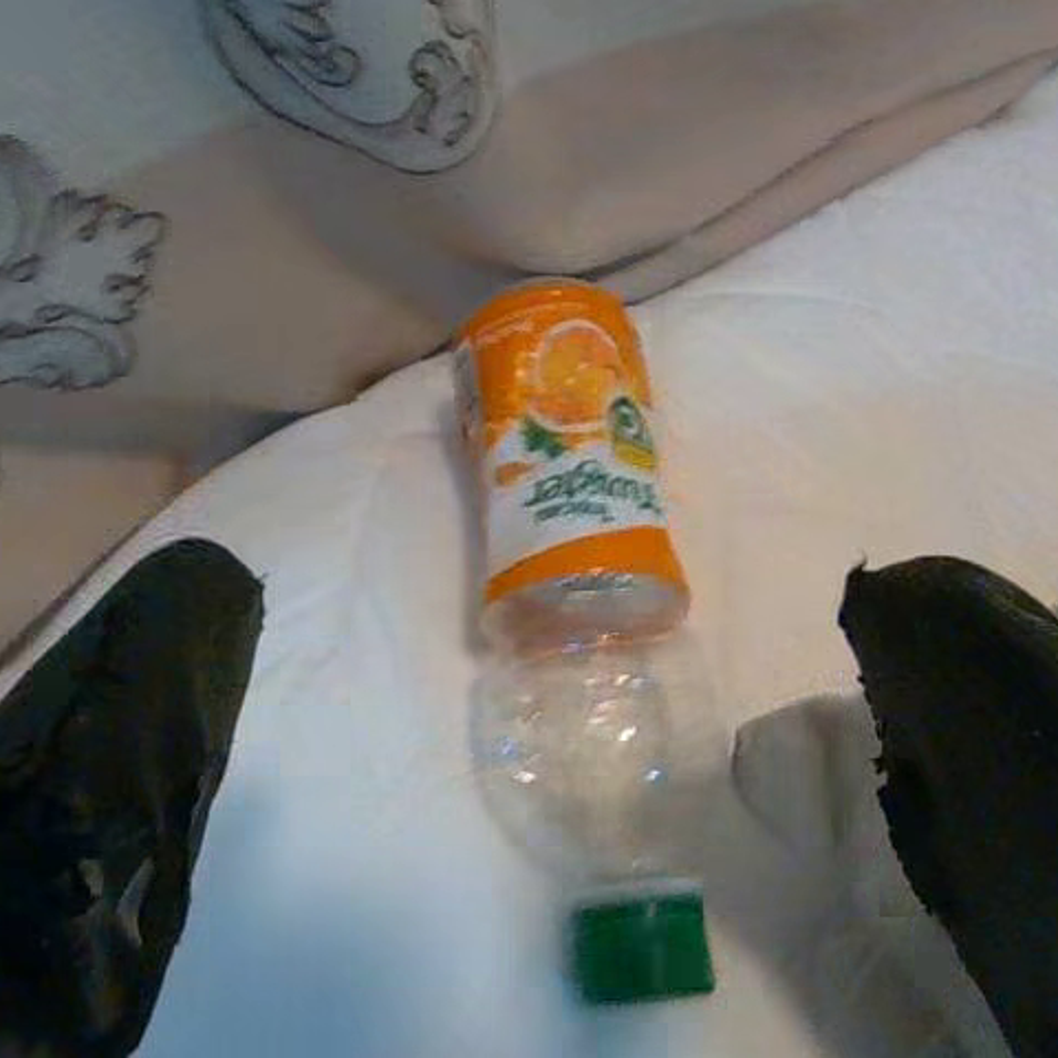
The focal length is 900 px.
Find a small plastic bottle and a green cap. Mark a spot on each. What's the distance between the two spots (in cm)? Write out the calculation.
Small plastic bottle: at (578, 571), depth ≈ 22.5 cm
Green cap: at (640, 942), depth ≈ 20.6 cm
Offset in the image plane ≈ 8.5 cm
Depth offset = 22.5 − 20.6 = 1.9 cm
Distance = √(offset in the image plane² + depth offset²) = √(8.5² + 1.9²) = 8.7 cm
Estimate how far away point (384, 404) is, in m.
0.31
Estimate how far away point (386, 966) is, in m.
0.21
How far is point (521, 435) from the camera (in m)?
0.24
